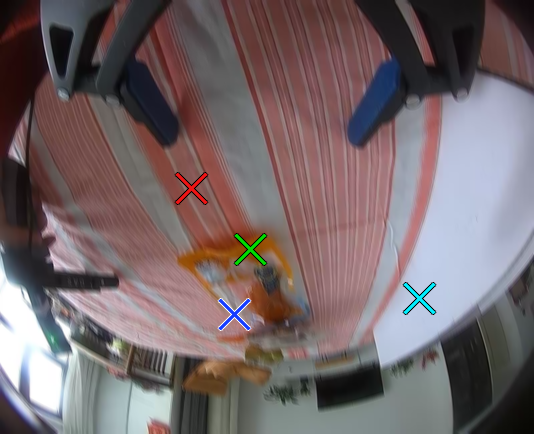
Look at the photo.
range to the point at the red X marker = 13.5 centimeters
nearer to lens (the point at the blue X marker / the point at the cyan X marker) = the point at the cyan X marker
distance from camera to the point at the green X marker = 15.6 centimeters
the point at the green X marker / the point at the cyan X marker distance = 20.5 centimeters
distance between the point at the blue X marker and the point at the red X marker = 20.8 centimeters
